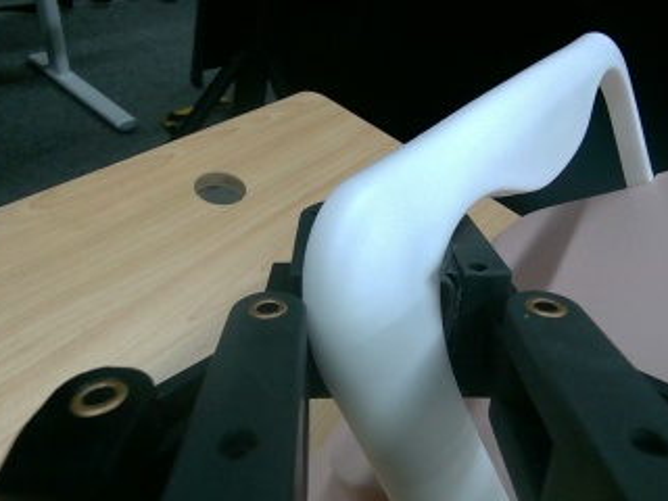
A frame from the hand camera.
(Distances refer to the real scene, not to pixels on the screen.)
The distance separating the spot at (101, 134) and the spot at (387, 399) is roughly 1.63 m.
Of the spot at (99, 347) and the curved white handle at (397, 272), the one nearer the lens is the curved white handle at (397, 272).
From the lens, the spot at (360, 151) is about 0.56 m away.
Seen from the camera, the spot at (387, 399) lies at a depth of 0.09 m.
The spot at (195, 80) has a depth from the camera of 1.47 m.
